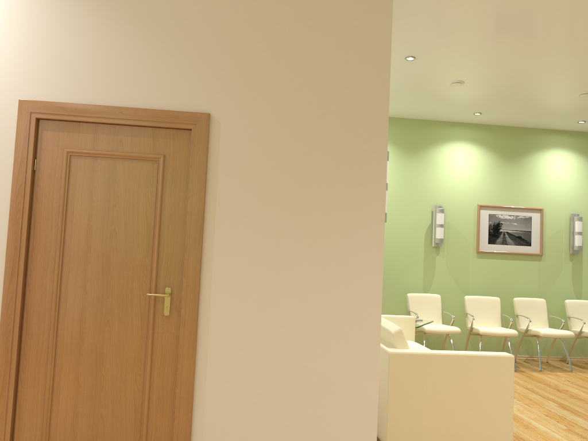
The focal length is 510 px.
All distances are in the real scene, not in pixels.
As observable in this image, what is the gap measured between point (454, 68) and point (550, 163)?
3.12m

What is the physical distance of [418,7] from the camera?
4.05m

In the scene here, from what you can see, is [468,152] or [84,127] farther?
[468,152]

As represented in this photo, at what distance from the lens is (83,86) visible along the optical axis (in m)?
2.82

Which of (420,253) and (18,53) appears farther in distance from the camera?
(420,253)

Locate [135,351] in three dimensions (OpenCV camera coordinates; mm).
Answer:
(-863, 716, 2778)

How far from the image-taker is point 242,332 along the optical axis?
2.83m

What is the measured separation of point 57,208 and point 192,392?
124 cm

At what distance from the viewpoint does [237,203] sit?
2.87 metres

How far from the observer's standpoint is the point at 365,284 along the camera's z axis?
2922 millimetres

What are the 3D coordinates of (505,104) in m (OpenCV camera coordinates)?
(2.66, -1.47, 6.42)

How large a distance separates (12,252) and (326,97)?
6.30 ft

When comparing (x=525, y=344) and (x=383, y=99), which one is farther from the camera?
(x=525, y=344)

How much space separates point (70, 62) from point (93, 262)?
1117 millimetres

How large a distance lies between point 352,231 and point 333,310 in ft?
1.53

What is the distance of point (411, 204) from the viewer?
7.21 meters

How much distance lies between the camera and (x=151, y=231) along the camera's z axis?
2.83m

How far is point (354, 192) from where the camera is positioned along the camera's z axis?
2946 millimetres

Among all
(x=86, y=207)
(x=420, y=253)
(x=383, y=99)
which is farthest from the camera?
(x=420, y=253)

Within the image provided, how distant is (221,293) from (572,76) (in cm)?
460

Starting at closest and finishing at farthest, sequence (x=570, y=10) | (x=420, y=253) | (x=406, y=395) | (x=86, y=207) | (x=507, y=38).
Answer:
(x=86, y=207) → (x=406, y=395) → (x=570, y=10) → (x=507, y=38) → (x=420, y=253)

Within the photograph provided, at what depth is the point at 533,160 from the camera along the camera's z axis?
744cm

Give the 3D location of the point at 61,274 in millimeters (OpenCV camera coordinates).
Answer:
(-1261, 294, 2758)
